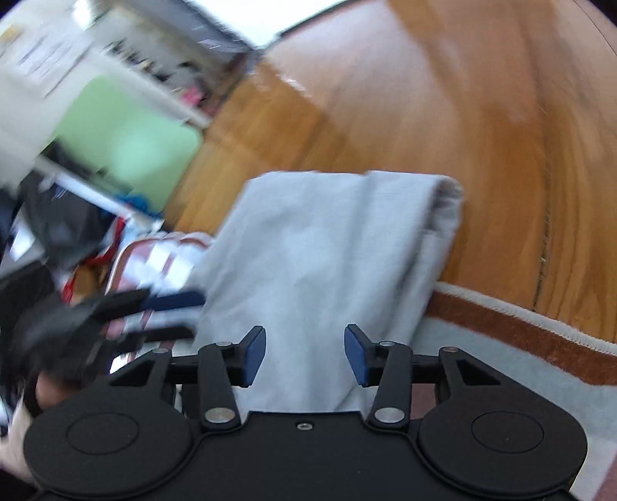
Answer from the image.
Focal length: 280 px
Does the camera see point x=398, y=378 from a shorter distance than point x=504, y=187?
yes
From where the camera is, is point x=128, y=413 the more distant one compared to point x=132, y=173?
no
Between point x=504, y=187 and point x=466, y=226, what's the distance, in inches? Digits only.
2.2
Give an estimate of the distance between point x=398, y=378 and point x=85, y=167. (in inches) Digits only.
44.4
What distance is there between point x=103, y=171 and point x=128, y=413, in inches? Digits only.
42.8
